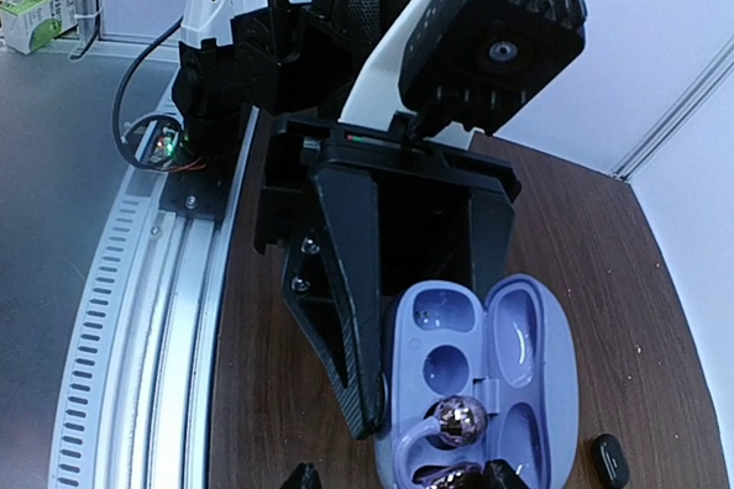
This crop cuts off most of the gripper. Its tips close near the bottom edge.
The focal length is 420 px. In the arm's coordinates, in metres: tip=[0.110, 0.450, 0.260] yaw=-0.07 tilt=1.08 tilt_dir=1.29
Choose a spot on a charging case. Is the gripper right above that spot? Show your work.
Charging case: pixel (503, 353)
Where the gripper would land: (402, 483)
Gap right in the image ≈ 0.026 m
Gap up in the image ≈ 0.034 m
Image right, in the arm's axes = (cos(yaw), sin(yaw)) = (cos(-0.07), sin(-0.07)) = (0.998, -0.070)
Image up, in the arm's axes = (-sin(yaw), cos(yaw)) = (0.070, 0.998)
Move = gap right × image right + gap up × image up = 0.026 × (0.998, -0.070) + 0.034 × (0.070, 0.998) = (0.028, 0.032) m
Goal = tip + move = (0.110, 0.450) + (0.028, 0.032) = (0.138, 0.482) m
Distance to move = √(0.028² + 0.032²) = 0.043 m
Lined up (within 0.02 m)? 0.043 ≥ 0.02, so no
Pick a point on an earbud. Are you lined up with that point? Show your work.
Earbud: pixel (456, 422)
Where the gripper would land: (402, 483)
Gap right in the image ≈ 0.011 m
Gap up in the image ≈ 0.015 m
Image right, in the arm's axes = (cos(yaw), sin(yaw)) = (cos(-0.07), sin(-0.07)) = (0.998, -0.070)
Image up, in the arm's axes = (-sin(yaw), cos(yaw)) = (0.070, 0.998)
Move = gap right × image right + gap up × image up = 0.011 × (0.998, -0.070) + 0.015 × (0.070, 0.998) = (0.012, 0.014) m
Goal = tip + move = (0.110, 0.450) + (0.012, 0.014) = (0.122, 0.464) m
Distance to move = √(0.012² + 0.014²) = 0.018 m
Lined up (within 0.02 m)? 0.018 < 0.02, so yes
